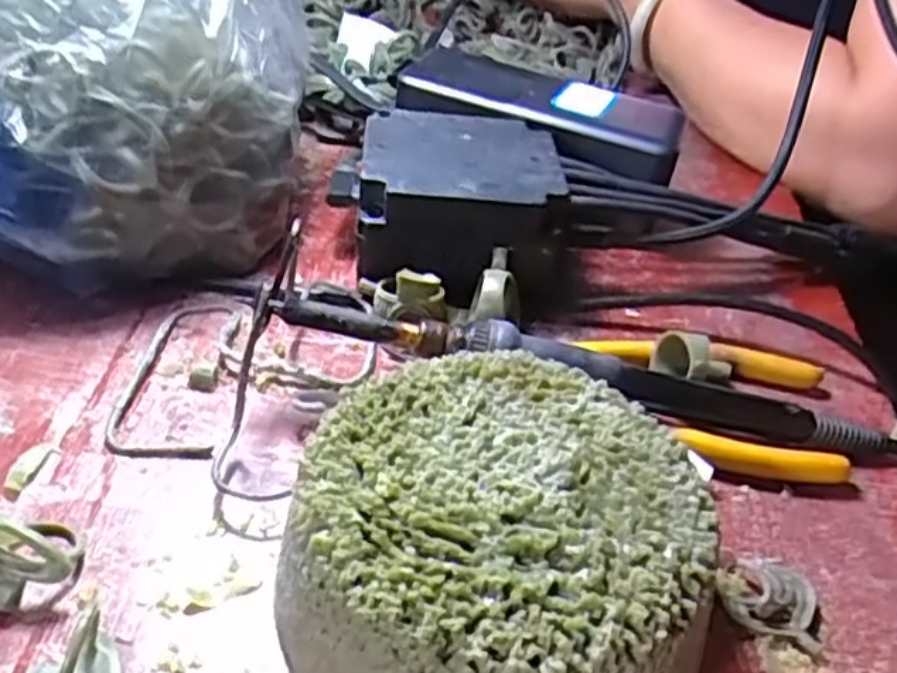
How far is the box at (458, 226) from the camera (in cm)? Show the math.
Endpoints: (357, 214), (565, 214)
Actual size ≈ 8.5 cm
Size in the image = 565 - 357 = 208 px
Focal length ≈ 840 px
Distance = focal length * actual size / size in the image = 840 * 8.5 / 208 = 34.3 cm
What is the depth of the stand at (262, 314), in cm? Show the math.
Endpoints: (297, 217), (164, 457)
Actual size ≈ 9.0 cm
Size in the image = sqrt((297 - 164)^2 + (457 - 217)^2) = 274 px
Distance = focal length * actual size / size in the image = 840 * 9.0 / 274 = 27.6 cm
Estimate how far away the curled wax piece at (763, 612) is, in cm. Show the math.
Endpoints: (716, 579), (821, 617)
Actual size ≈ 3.1 cm
Size in the image = sqrt((821 - 716)^2 + (617 - 579)^2) = 112 px
Distance = focal length * actual size / size in the image = 840 * 3.1 / 112 = 23.2 cm
